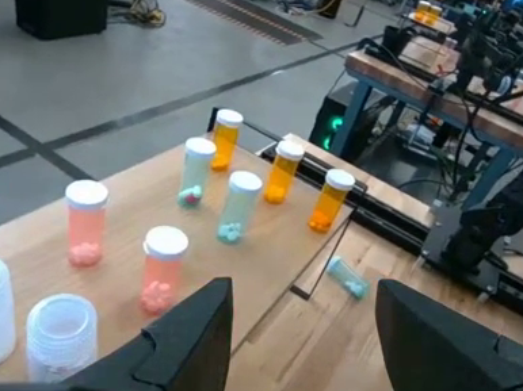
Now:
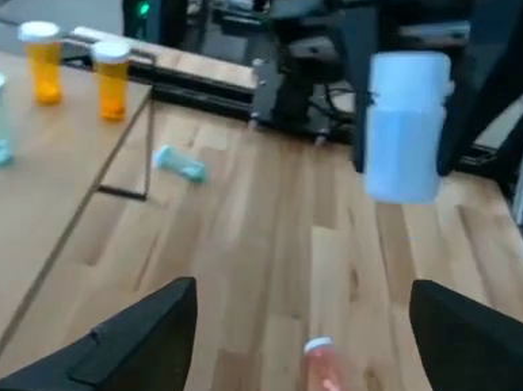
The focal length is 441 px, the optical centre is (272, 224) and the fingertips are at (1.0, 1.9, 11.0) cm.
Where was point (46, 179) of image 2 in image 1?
[256, 264]
